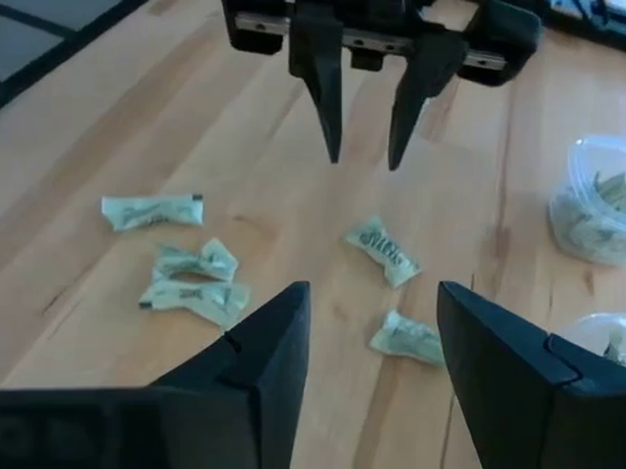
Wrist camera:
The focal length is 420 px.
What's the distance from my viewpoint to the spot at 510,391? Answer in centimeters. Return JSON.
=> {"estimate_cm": 7.2}
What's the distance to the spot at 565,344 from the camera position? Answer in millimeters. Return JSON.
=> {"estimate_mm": 71}
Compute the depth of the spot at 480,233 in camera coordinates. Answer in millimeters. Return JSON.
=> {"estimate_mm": 305}
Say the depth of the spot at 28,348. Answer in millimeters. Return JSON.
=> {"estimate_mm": 230}
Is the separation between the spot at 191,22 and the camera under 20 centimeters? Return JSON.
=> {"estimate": false}
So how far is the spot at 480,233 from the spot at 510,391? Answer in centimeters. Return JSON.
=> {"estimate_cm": 25.1}
